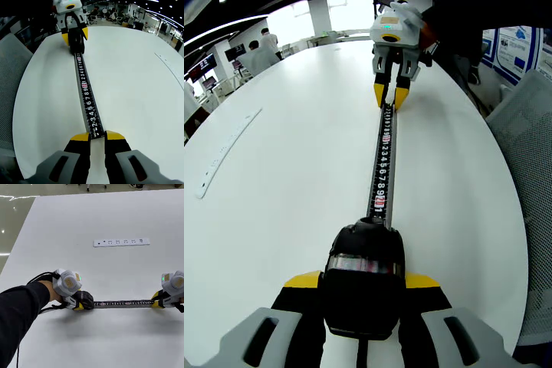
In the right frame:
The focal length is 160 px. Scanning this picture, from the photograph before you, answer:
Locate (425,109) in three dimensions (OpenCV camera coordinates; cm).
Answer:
(11.3, -15.1, 28.8)

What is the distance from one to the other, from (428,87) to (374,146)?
11.03 inches

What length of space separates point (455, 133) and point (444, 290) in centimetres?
24.1

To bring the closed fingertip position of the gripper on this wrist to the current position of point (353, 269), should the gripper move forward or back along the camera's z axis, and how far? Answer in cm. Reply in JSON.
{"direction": "back", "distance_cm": 4.2}

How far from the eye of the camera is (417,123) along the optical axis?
0.260 meters

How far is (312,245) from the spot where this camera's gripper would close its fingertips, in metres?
0.078

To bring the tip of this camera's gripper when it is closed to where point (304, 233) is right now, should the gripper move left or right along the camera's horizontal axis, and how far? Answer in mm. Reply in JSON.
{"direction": "left", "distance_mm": 76}

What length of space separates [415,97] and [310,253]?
35.9cm

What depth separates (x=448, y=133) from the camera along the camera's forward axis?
24.4 centimetres

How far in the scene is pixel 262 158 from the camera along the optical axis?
0.779 ft

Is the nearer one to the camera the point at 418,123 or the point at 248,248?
the point at 248,248

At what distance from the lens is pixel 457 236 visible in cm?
15.2

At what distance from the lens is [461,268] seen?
0.132m

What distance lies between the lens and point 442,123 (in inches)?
10.31

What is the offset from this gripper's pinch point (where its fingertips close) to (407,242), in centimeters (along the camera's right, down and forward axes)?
(3.5, -0.7, 4.2)

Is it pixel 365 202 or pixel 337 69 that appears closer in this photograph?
pixel 365 202

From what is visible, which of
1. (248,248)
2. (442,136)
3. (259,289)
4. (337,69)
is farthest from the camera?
(337,69)

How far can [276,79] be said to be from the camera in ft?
1.760

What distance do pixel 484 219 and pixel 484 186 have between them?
0.051m

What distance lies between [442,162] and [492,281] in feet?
0.558

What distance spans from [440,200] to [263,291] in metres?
0.232

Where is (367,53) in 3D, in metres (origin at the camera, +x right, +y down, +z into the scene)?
(-0.004, -0.669, 0.640)

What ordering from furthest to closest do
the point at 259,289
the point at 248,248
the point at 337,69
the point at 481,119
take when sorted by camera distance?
1. the point at 337,69
2. the point at 481,119
3. the point at 248,248
4. the point at 259,289

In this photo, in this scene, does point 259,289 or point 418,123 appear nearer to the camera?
point 259,289

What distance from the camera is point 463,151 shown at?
0.221m

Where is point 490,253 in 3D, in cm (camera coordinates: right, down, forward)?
(14.1, 7.8, 13.5)

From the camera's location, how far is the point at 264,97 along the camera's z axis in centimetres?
41.8
